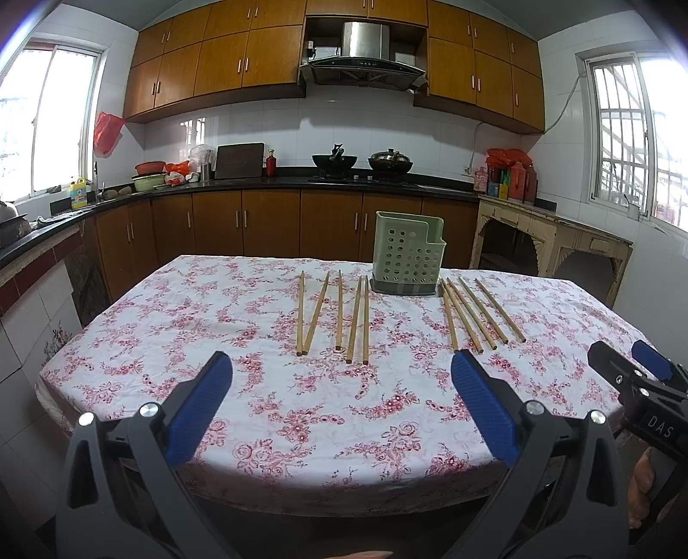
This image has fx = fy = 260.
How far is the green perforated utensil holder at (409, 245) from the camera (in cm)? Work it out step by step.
Real span ≈ 12.8 cm
Edge pixels: (373, 252), (442, 257)
Span in the image = sqrt((442 - 373)^2 + (257 - 252)^2) = 69 px
Depth = focal length * real span / span in the image = 260 * 12.8 / 69 = 48.2 cm
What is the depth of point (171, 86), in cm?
129.7
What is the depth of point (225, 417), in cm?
21.2
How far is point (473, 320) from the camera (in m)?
0.408
